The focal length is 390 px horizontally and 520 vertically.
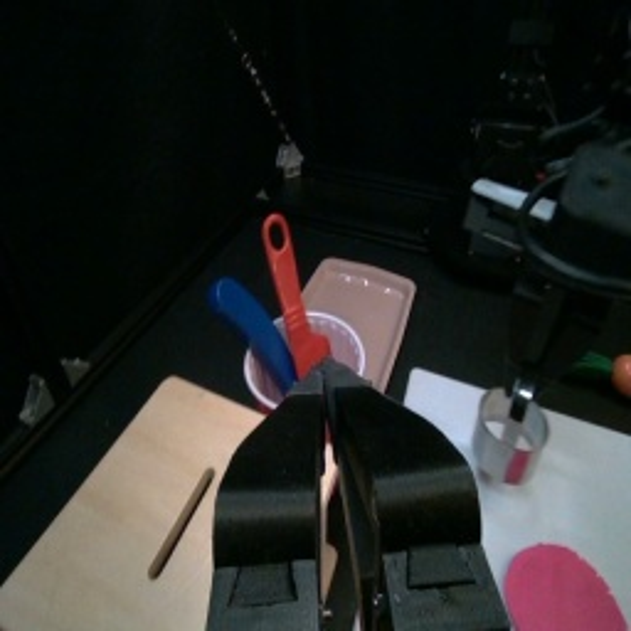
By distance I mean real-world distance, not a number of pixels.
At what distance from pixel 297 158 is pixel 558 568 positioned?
72.4 centimetres

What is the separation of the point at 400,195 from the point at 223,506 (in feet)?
2.444

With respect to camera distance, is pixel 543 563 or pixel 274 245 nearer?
pixel 543 563

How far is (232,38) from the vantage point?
2.039 feet

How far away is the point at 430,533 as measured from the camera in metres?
0.071

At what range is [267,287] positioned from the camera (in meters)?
0.584

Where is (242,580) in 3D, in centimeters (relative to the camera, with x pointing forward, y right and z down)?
(6.9, -1.4, 3.5)

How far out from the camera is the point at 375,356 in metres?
0.473

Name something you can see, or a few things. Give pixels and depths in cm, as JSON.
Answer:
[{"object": "box", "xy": [146, 506], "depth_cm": 23.4}]

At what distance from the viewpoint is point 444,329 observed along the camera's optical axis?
505mm

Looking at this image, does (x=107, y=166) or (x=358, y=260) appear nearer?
(x=107, y=166)

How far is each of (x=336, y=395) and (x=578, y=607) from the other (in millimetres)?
296

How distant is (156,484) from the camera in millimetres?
243

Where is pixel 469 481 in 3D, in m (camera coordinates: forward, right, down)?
(0.073, 0.029, 0.023)

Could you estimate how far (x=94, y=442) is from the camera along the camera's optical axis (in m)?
0.405

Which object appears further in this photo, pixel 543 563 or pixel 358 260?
pixel 358 260

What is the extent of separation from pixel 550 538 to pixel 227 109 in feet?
2.035

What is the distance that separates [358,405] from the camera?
103 millimetres
